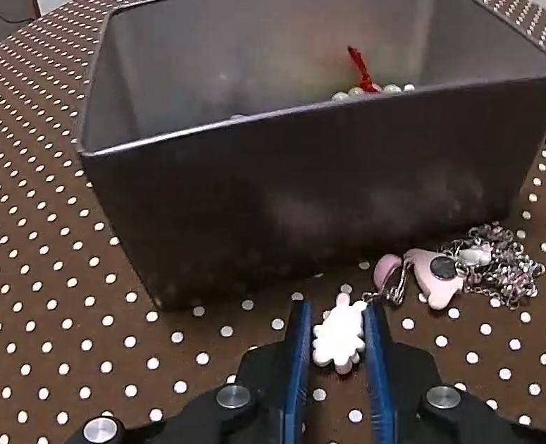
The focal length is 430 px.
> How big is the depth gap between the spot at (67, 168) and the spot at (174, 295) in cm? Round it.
6
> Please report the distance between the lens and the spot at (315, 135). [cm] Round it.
10
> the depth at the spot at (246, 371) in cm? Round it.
9
